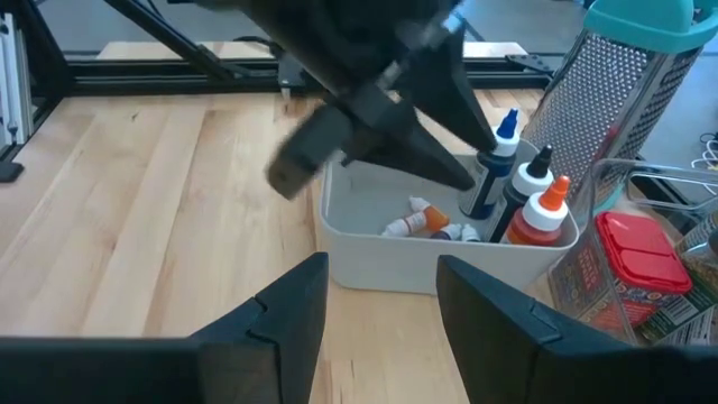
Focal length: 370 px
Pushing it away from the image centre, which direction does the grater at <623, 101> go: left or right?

right

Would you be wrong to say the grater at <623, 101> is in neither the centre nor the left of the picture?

no

